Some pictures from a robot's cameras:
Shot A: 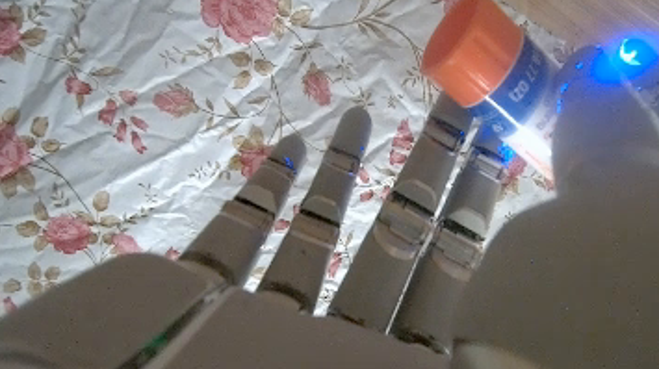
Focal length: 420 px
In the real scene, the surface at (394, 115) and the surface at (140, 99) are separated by 29.7 centimeters, point to point.
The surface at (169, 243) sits 55.6 centimeters from the camera.
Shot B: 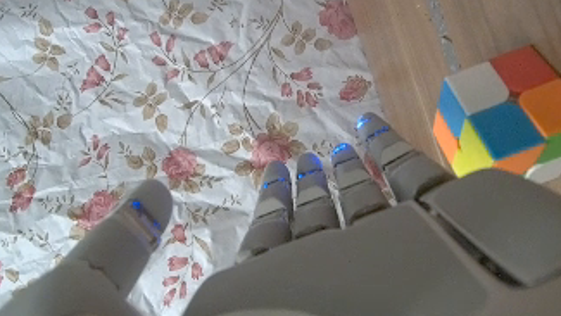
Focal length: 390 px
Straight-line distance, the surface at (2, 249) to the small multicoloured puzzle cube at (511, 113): 60.9 centimeters.
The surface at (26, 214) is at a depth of 53.3 centimeters.
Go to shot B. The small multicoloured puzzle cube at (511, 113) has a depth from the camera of 17.4 centimeters.
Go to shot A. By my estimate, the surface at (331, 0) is 51.2 centimeters from the camera.
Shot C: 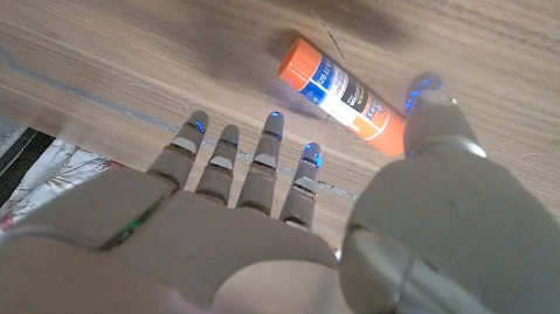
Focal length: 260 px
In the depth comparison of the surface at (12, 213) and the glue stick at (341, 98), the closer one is the glue stick at (341, 98).
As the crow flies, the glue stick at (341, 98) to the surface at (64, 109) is 43.7 centimeters.
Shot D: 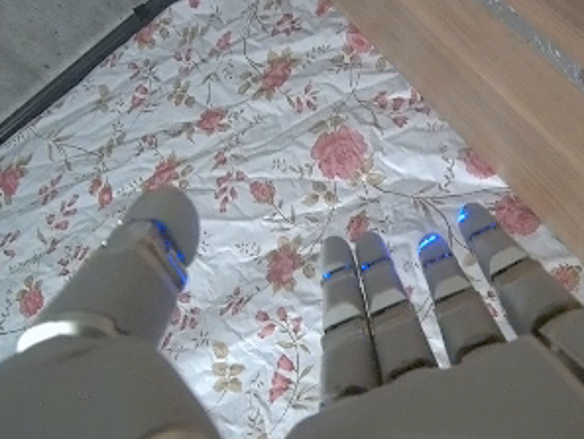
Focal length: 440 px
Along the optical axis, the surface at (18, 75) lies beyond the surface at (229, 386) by 44.0 centimeters.
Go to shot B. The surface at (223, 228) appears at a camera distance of 51.5 centimeters.
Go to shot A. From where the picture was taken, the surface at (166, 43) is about 50.3 centimeters away.
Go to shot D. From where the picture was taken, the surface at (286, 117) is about 72.8 centimeters away.
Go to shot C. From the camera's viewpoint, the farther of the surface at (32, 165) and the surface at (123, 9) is the surface at (32, 165).
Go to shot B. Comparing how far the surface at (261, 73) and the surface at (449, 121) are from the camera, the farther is the surface at (261, 73).
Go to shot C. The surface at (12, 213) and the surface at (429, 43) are 71.7 centimeters apart.
